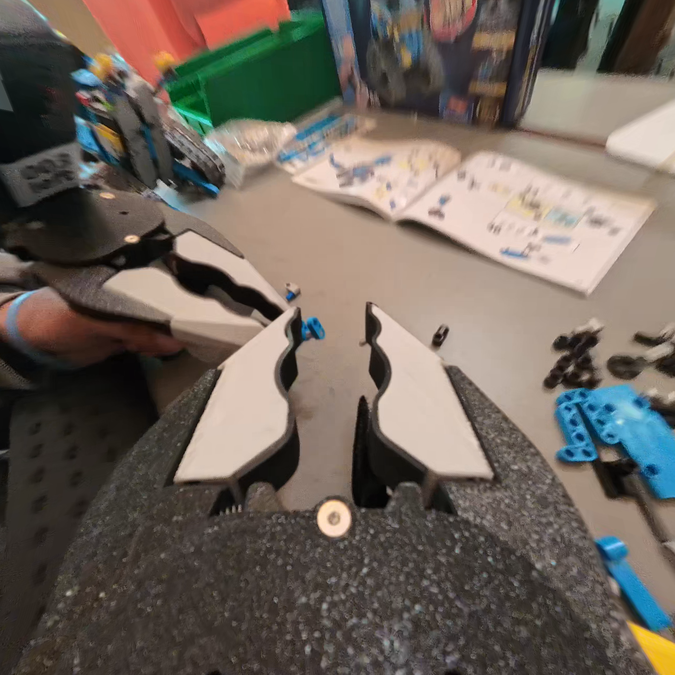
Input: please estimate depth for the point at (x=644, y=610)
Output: approx. 11.6 cm
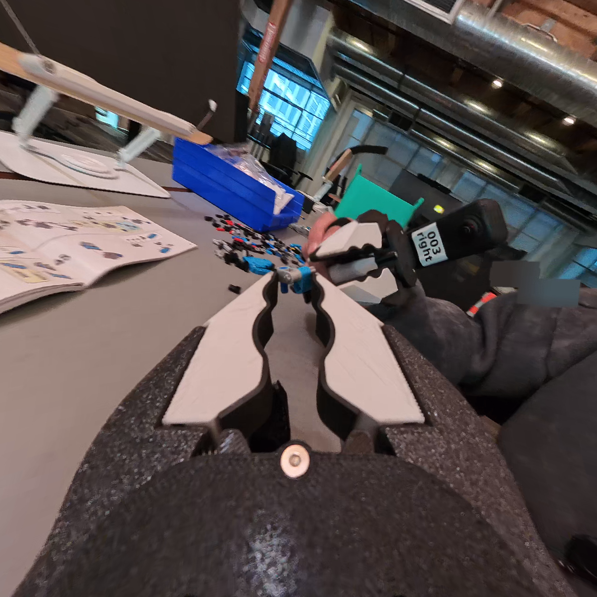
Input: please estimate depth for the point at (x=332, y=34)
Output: approx. 450.2 cm
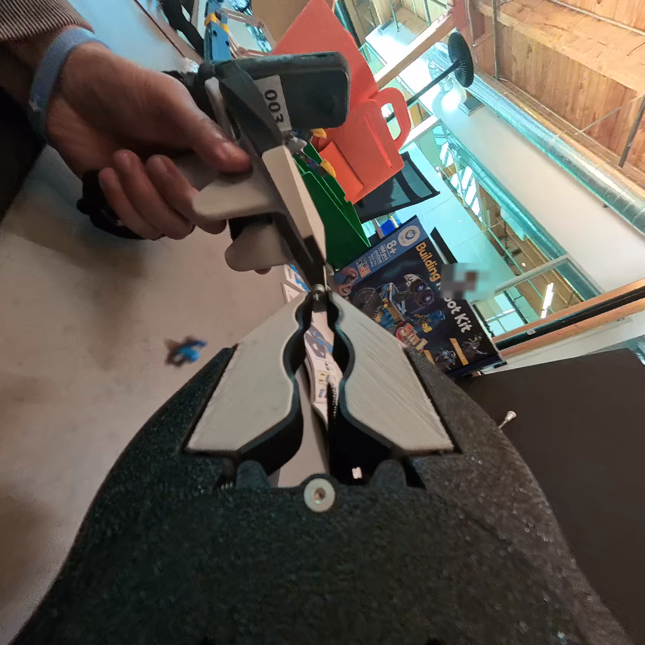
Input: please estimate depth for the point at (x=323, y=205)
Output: approx. 51.8 cm
